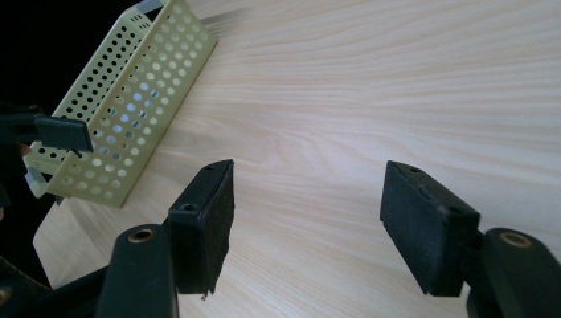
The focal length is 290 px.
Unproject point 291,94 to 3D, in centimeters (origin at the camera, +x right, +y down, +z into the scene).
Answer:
(1.1, -5.9, 26.4)

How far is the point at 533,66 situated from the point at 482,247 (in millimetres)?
145

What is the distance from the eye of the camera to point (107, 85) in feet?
1.61

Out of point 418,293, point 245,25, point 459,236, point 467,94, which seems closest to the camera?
point 459,236

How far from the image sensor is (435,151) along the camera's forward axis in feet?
0.54

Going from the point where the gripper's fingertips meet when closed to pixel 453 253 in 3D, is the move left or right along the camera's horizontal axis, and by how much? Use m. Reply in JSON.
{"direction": "right", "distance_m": 0.033}

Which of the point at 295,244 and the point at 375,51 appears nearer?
the point at 295,244

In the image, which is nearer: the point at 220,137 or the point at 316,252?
the point at 316,252

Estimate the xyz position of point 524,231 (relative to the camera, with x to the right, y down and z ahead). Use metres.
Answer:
(0.110, 0.032, 0.128)

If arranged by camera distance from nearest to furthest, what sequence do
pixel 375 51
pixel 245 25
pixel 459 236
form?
pixel 459 236 → pixel 375 51 → pixel 245 25

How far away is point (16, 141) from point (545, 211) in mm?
332

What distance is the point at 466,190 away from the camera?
0.15 meters

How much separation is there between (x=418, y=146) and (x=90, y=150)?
23.7 centimetres

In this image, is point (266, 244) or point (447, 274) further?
point (266, 244)

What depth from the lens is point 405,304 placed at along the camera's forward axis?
141 millimetres

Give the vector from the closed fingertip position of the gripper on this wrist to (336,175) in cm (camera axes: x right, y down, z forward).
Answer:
(3.0, 0.5, 8.5)

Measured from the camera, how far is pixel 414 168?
9.4 centimetres

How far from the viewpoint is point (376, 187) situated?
0.582 ft

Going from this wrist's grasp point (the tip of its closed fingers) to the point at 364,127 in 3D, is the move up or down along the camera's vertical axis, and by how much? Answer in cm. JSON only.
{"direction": "up", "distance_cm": 2.8}

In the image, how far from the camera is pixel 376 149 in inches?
7.44

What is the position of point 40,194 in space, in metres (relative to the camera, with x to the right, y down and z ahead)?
(-0.255, 0.037, 0.304)

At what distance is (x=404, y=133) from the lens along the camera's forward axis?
0.18 meters

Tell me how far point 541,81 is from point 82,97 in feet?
1.85

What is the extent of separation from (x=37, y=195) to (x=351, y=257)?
33.3cm

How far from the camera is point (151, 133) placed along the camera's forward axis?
368 mm

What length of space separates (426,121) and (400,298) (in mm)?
104

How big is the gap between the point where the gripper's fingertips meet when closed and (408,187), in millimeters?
40
